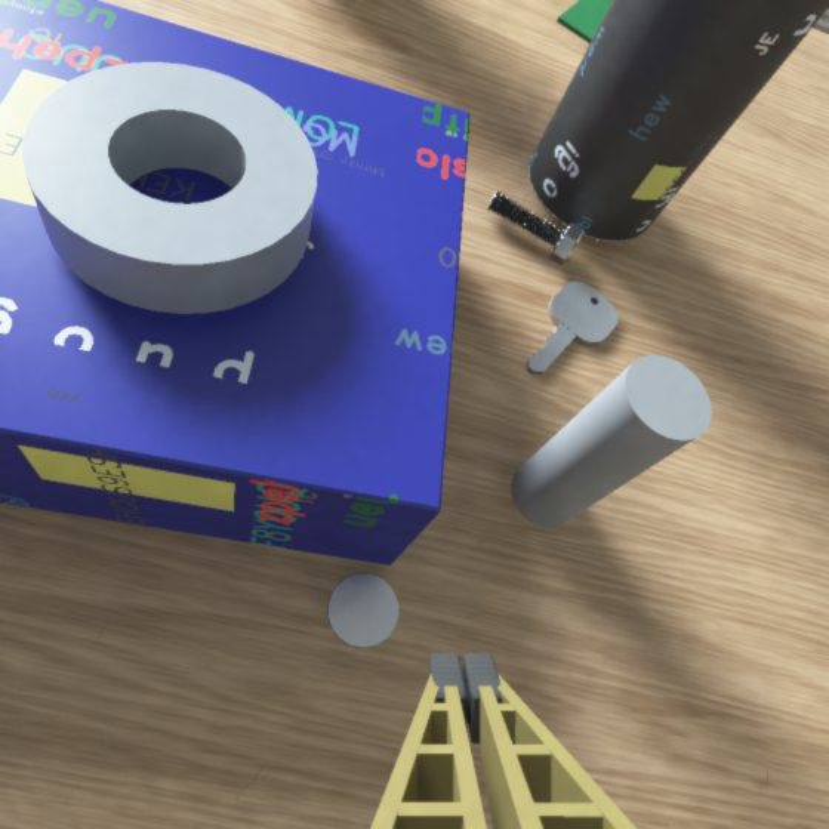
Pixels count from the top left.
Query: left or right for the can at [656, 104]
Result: right
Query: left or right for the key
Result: right
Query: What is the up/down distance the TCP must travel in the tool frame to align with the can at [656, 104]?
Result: up by 16.2 cm
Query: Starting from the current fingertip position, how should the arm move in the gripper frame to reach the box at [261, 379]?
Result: left by 4.7 cm, up by 5.9 cm, forward by 3.3 cm
